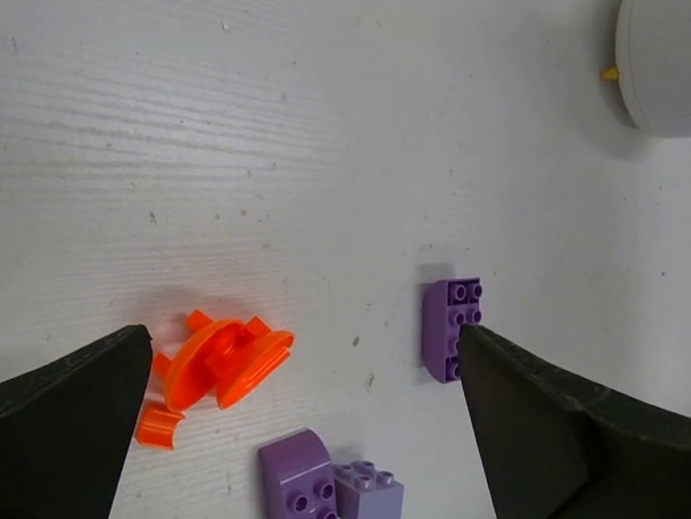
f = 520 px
point x=275, y=136 range from camera - 25.6 cm.
point x=206, y=85 range from camera - 23.3 cm.
point x=223, y=223 range from camera - 24.1 cm.
point x=330, y=189 range from camera - 27.8 cm.
point x=47, y=242 range from camera - 19.5 cm.
point x=94, y=21 range from camera - 20.4 cm.
true distance point x=94, y=21 to point x=275, y=136 - 9.0 cm.
